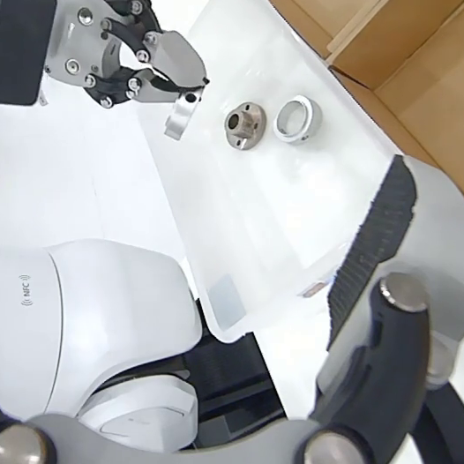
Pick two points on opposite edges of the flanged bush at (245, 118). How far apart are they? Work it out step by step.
Physical span: about 5.3 cm
Opposite edges: (245, 102), (245, 149)
Span in the image = 149 - 102 = 47 px
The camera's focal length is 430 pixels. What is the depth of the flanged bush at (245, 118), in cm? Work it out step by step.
Distance from the camera = focal length * physical span / span in the image = 430 * 5.3 / 47 = 48.5 cm
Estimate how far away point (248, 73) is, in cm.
51.4
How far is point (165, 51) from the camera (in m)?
0.301
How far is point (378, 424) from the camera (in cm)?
6.0
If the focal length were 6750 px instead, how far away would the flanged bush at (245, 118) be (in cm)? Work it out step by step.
Distance from the camera = focal length * physical span / span in the image = 6750 * 5.3 / 47 = 761.2 cm
